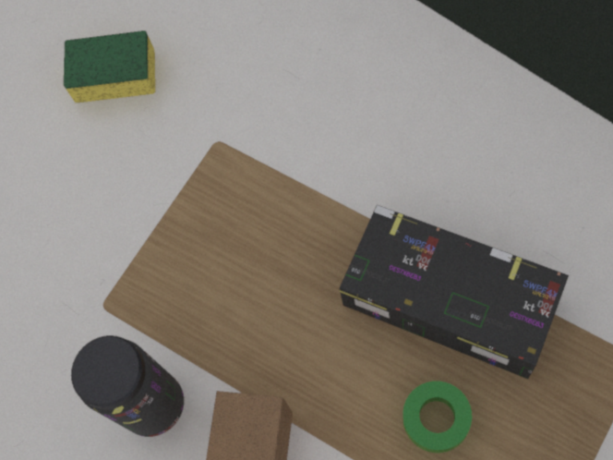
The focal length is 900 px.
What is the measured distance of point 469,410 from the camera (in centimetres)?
80.2

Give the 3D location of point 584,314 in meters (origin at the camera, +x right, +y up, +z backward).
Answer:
(0.262, -0.080, -0.844)

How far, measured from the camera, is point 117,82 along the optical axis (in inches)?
37.51

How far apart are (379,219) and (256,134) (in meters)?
0.189

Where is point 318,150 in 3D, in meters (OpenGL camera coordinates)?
(0.013, 0.083, -0.936)

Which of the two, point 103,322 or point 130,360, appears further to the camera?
point 103,322

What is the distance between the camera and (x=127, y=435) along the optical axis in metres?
0.846

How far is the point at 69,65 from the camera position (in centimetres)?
96.1

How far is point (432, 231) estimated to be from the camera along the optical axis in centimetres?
82.8

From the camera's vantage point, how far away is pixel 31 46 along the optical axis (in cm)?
102.0

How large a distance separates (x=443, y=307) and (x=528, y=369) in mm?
93

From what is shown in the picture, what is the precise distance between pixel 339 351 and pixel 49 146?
387mm

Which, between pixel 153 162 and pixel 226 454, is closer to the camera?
pixel 226 454

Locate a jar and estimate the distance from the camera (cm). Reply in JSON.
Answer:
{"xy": [126, 386], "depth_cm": 71.3}

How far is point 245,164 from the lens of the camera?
0.937m

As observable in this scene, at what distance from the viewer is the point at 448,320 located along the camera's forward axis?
0.796m

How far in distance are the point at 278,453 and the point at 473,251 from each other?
25.0 cm

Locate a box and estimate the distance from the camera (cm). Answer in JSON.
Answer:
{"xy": [453, 291], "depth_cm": 80.5}

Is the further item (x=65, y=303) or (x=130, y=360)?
(x=65, y=303)
